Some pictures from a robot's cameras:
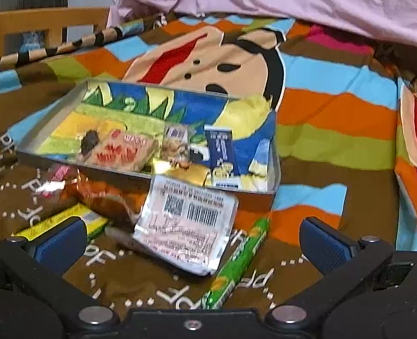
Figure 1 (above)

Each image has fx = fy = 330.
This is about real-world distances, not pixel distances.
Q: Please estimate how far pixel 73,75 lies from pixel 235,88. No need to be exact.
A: About 12 inches.
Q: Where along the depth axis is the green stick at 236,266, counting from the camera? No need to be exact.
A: About 11 inches.
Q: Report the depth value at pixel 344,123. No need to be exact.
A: About 21 inches.
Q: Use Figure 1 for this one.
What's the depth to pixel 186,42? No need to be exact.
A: About 26 inches.
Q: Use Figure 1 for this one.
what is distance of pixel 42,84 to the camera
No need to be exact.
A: About 20 inches.
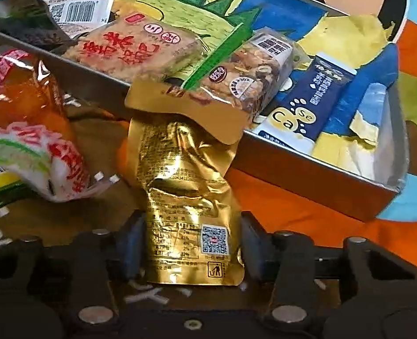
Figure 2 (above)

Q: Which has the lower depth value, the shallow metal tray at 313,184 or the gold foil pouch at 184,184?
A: The gold foil pouch.
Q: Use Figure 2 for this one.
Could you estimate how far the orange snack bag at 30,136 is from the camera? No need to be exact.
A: About 5 inches.
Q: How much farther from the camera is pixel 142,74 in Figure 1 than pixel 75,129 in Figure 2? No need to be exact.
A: 17 inches.
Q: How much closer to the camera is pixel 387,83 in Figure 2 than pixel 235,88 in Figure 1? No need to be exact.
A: 14 inches.
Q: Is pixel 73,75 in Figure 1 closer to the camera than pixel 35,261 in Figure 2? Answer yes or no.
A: No.
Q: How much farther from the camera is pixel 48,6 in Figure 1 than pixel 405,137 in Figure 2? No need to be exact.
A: 51 inches.
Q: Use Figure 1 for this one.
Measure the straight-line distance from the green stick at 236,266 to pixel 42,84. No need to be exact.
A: About 18 inches.
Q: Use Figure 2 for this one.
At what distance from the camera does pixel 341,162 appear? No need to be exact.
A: About 8 inches.
